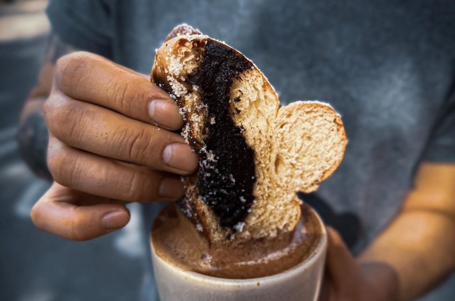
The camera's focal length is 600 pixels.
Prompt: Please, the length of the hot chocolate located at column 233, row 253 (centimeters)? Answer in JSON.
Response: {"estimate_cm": 7.3}

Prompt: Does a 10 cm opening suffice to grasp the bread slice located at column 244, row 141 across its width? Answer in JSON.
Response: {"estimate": true}

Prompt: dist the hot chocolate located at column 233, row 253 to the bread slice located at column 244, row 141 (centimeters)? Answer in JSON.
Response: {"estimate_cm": 5.2}

